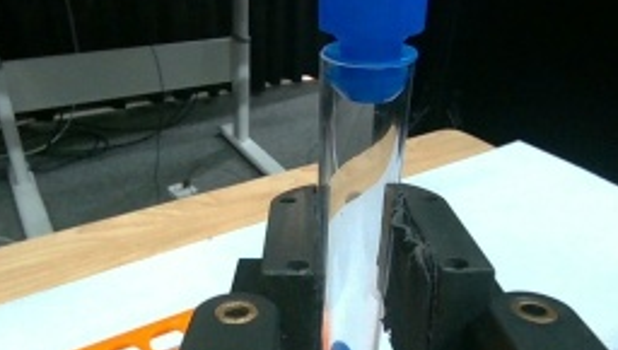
i need the depth for pixel (119,225)
In cm, please.
about 45.7 centimetres
Length of the straight line joining pixel (358,124) and pixel (317,341)? In cm, please.
about 3.7 centimetres
Tell me the distance from the viewpoint to pixel (522,310). In cm, please.
about 7.2 centimetres
what depth is pixel (602,10) at
In cm, please.
about 106.5 centimetres
Which is farther from the spot the photo was taken from, pixel (305,44) or pixel (358,124)?
pixel (305,44)
